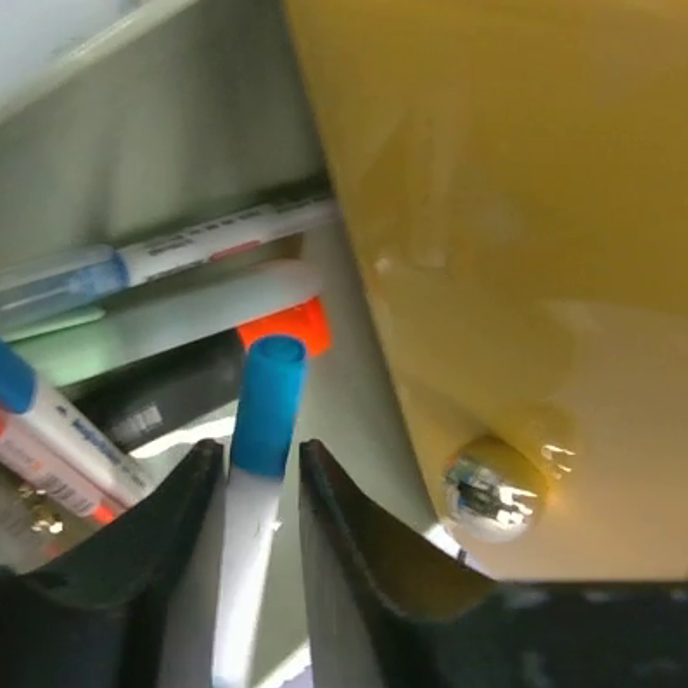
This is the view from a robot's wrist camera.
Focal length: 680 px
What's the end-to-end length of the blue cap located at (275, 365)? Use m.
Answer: Estimated 0.027 metres.
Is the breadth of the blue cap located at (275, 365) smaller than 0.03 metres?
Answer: Yes
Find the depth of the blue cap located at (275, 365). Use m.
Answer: 0.124 metres, roughly.
